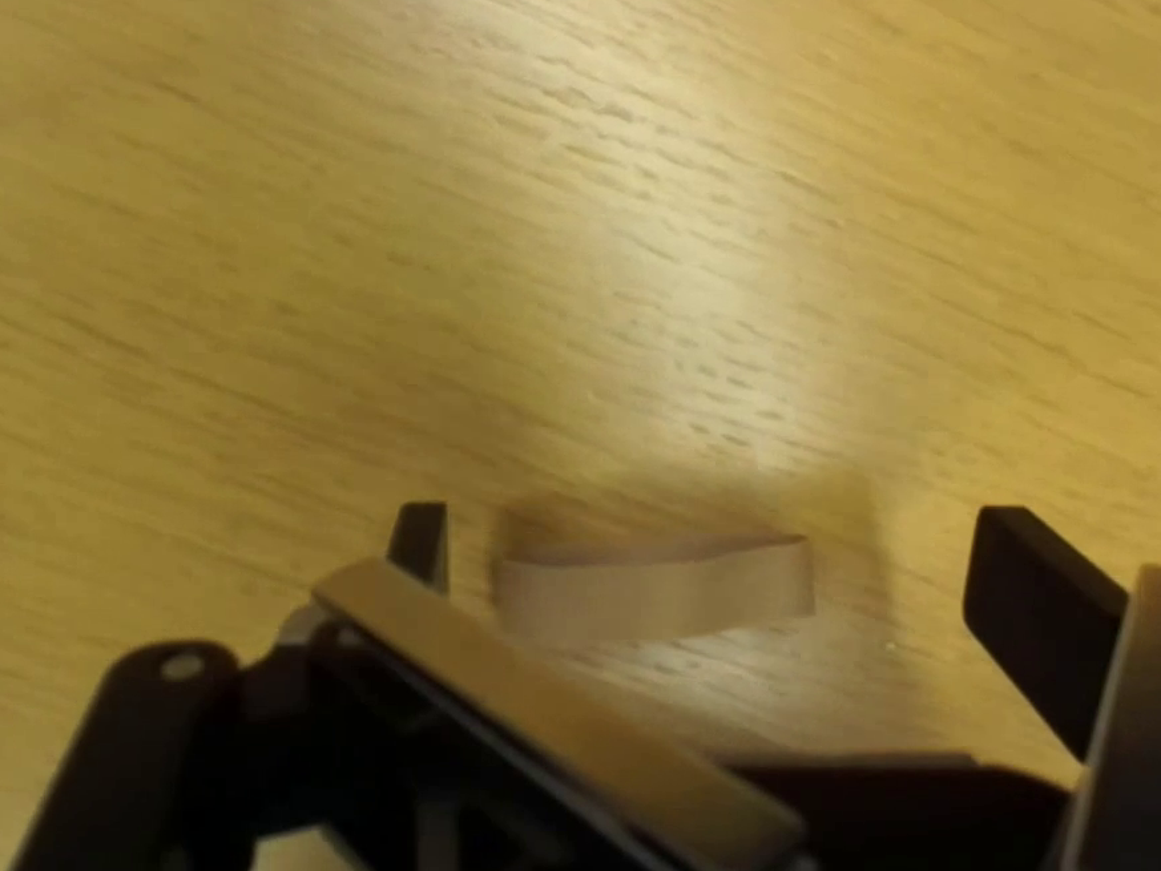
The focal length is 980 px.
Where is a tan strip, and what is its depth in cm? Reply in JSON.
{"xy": [698, 585], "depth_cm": 16.5}
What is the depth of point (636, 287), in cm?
17.7
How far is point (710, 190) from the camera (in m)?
0.18
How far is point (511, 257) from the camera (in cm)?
17.4
